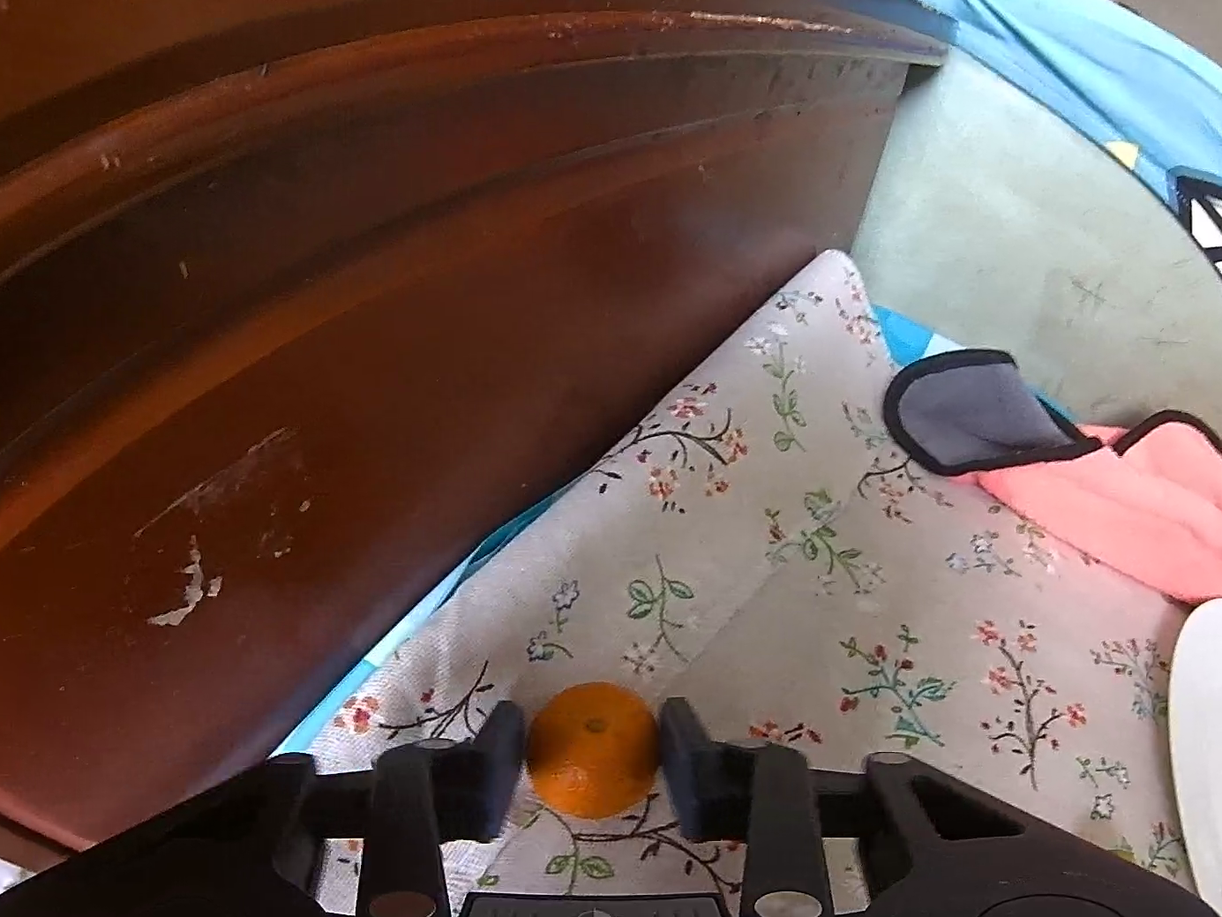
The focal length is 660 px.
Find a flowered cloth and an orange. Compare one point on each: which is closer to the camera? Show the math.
Flowered cloth: at (754, 558), depth ≈ 21.2 cm
Orange: at (593, 746), depth ≈ 14.7 cm
Depths: 14.7 < 21.2
Closer to the camera: orange
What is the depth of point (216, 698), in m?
0.118
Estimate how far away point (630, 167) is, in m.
0.129
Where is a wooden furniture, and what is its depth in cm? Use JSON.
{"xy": [279, 267], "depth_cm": 7.9}
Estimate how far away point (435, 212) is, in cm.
9.6
